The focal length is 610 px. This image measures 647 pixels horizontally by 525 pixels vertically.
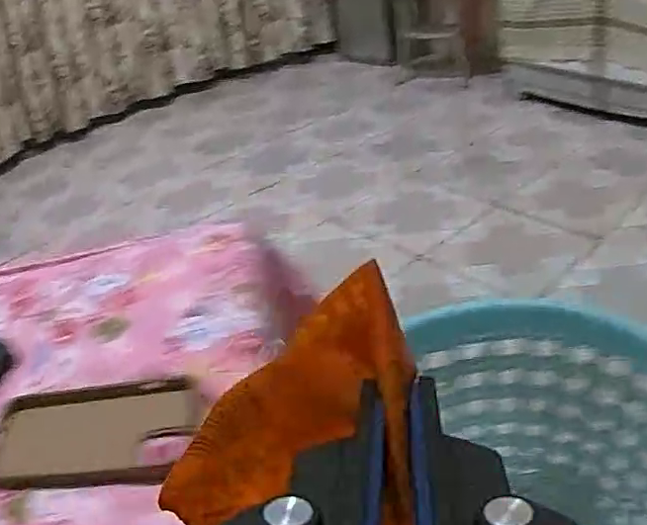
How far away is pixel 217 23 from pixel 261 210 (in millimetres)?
1464

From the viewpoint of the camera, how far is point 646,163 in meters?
1.57

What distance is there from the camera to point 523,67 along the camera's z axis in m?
2.04

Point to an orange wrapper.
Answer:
(293, 426)

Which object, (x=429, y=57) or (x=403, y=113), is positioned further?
(x=429, y=57)

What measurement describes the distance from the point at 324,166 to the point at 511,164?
0.55 meters

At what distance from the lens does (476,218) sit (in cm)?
143.9

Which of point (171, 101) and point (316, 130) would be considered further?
point (171, 101)

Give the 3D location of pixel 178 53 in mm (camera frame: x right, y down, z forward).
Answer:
(-683, -946, 2642)

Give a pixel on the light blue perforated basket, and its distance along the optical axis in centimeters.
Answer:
[598,416], 35.5 centimeters

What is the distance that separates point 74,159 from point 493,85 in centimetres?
168.9

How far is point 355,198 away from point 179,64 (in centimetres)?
149.1

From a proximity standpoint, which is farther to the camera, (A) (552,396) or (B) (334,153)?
(B) (334,153)

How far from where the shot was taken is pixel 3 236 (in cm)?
174.7

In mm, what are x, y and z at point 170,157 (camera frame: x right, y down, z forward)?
(-542, -362, 2082)

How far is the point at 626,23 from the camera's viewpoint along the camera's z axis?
1.64 meters

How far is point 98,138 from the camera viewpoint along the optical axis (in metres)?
2.42

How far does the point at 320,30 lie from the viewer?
298.5cm

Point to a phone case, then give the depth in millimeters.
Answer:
(94, 431), 349 millimeters

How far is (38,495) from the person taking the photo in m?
0.31
